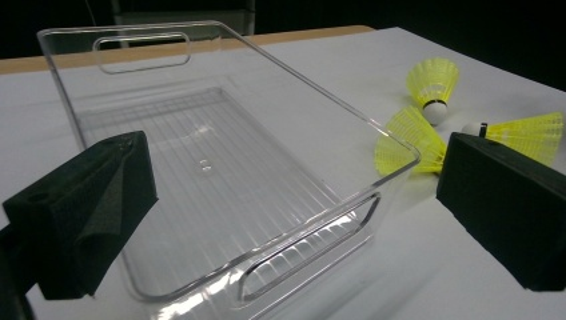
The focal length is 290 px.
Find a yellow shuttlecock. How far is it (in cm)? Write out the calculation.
Pixel: (433, 75)
Edges: (405, 81), (450, 95)
Size in the image = √((450 − 405)² + (95 − 81)²) = 47 px
Physical size ≈ 5.6 cm
Distance = focal length × physical size ÷ size in the image = 290 × 5.6 ÷ 47 = 34.6 cm
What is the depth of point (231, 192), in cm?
22.6
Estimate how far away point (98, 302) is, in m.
0.15
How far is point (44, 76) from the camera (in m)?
0.33
